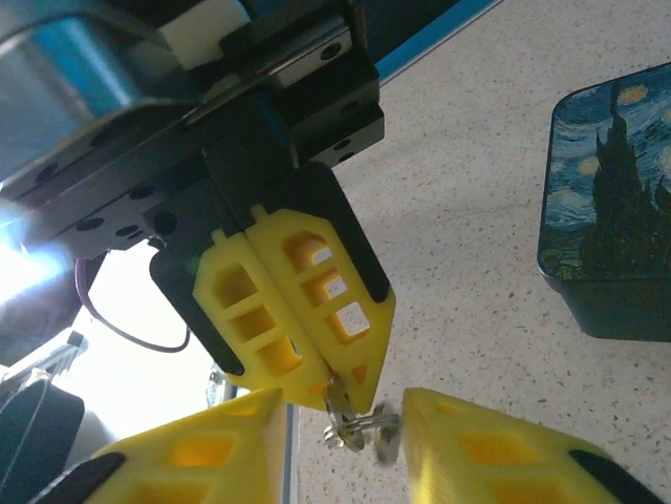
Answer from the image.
**Question:** The tin box located at column 608, row 200 vs point column 386, row 289, which is nearer the lens?
**Answer:** point column 386, row 289

**Question:** Point column 588, row 295 vs point column 447, row 150, which is nearer the lens?
**Answer:** point column 588, row 295

**Question:** Point column 542, row 98 vs point column 287, row 216, which is nearer the lens?
**Answer:** point column 287, row 216

